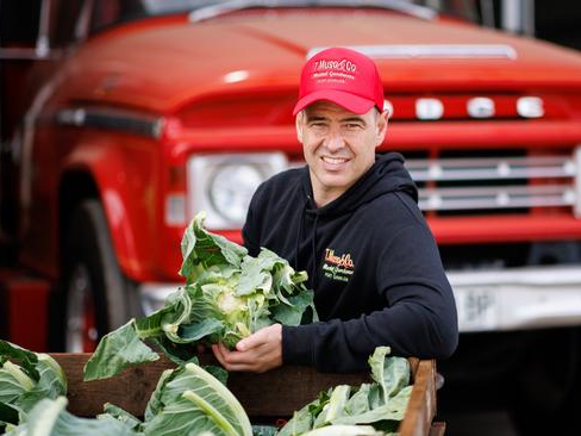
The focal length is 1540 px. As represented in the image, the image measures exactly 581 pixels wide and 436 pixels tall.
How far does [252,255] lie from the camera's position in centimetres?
372

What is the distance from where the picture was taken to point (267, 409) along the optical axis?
305 centimetres

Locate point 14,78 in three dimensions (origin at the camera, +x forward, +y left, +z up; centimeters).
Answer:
(769, 137, 70)

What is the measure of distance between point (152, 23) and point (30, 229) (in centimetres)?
131

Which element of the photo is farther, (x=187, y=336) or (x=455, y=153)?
(x=455, y=153)

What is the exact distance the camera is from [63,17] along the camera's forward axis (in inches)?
285

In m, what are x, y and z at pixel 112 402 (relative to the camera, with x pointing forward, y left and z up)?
(3.07, 0.35, -0.37)

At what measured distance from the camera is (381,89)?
11.2ft

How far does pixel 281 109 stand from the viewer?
559 centimetres

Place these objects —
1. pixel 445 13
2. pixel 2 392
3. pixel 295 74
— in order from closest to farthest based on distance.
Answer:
1. pixel 2 392
2. pixel 295 74
3. pixel 445 13

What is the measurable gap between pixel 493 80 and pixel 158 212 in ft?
4.43

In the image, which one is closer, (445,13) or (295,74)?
(295,74)

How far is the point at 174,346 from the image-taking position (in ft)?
9.97

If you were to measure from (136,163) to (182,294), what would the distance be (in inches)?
106

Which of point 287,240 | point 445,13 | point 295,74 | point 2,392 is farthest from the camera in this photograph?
point 445,13

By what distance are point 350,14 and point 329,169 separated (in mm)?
3376

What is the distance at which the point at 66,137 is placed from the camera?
661 cm

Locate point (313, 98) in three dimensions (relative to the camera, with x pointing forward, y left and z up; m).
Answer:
(3.30, -0.05, 0.26)

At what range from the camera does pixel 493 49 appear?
6.07 metres

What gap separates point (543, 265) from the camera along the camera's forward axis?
5945mm

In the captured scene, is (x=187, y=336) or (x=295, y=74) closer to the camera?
(x=187, y=336)

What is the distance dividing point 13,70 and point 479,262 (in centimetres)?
291

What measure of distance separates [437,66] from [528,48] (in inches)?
28.0
